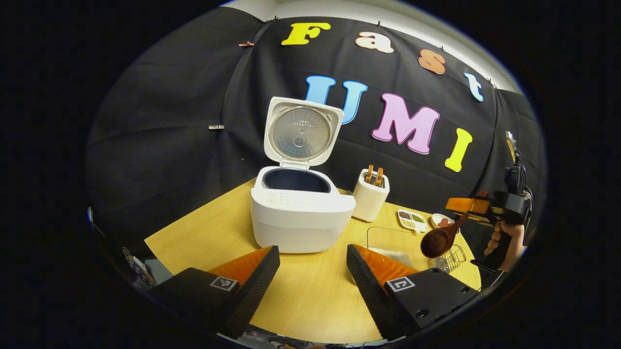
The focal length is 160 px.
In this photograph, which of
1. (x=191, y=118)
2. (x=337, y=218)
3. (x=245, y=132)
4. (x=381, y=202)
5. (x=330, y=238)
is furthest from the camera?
(x=245, y=132)

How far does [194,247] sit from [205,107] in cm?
81.2

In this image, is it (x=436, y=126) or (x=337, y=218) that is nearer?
(x=337, y=218)

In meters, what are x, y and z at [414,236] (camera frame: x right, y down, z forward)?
(0.415, 0.270, 0.483)

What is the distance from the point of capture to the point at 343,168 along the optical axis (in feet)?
2.705

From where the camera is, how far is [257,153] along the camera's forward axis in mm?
888

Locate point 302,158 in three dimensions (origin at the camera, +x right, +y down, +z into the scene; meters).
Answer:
(-0.029, -0.079, 0.546)

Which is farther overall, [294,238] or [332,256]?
[332,256]

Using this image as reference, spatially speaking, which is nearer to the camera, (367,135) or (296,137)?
(296,137)

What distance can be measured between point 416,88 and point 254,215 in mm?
983

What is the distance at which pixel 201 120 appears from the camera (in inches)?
25.92

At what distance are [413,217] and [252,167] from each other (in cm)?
97.0

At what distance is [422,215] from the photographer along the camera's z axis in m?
0.654

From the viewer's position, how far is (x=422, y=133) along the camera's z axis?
652 millimetres

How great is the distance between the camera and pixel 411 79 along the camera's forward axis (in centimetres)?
55.0

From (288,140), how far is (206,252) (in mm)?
457

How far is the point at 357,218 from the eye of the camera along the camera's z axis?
57.7cm

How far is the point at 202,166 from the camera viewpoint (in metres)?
0.780

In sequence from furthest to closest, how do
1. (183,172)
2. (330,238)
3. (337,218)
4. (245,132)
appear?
(245,132) → (183,172) → (330,238) → (337,218)

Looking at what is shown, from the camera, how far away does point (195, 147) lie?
691 mm

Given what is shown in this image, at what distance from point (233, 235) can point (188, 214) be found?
185 millimetres

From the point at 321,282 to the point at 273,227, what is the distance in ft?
0.631

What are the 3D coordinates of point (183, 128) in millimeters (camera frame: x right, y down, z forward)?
(-667, -291, 563)
